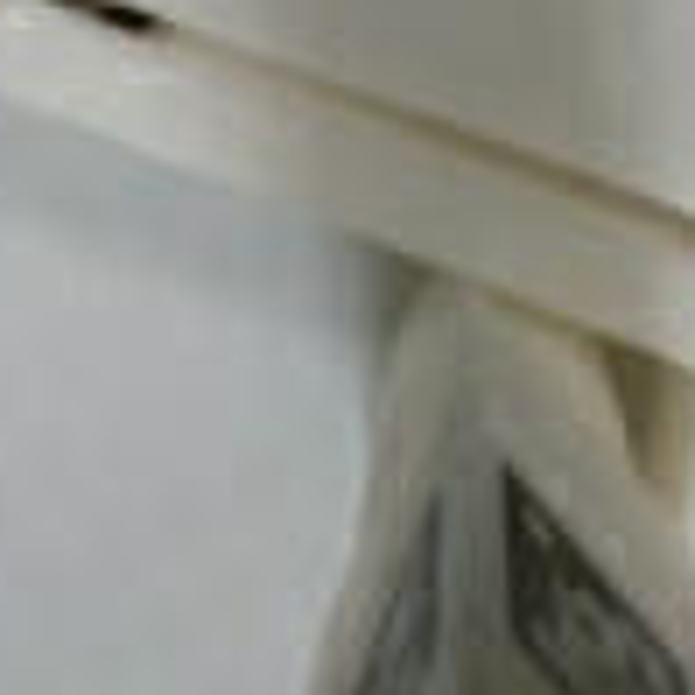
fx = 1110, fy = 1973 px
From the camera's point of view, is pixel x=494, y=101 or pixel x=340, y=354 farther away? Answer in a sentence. Between pixel x=340, y=354 and pixel x=494, y=101, the one lying at greater depth is pixel x=340, y=354.
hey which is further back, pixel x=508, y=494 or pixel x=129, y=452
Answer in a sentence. Comparing pixel x=508, y=494 with pixel x=129, y=452, the object at greater depth is pixel x=129, y=452.
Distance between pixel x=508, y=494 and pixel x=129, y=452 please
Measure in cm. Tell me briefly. The 3D distance between pixel x=508, y=494 and pixel x=129, y=452 comes to 7.4cm.
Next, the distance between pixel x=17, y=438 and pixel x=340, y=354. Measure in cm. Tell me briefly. Pixel x=340, y=354 lies at a distance from pixel x=17, y=438 of about 4.3cm.
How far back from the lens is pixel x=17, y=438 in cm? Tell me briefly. In this image, the depth of pixel x=17, y=438 is roughly 15.3cm.
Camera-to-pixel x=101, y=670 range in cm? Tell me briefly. Pixel x=101, y=670 sits 15.7cm from the camera.
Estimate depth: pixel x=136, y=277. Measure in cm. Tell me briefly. Pixel x=136, y=277 sits 14.7cm from the camera.
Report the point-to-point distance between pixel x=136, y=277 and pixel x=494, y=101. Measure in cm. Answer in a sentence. The vector from pixel x=136, y=277 to pixel x=494, y=101 has a length of 5.5cm.
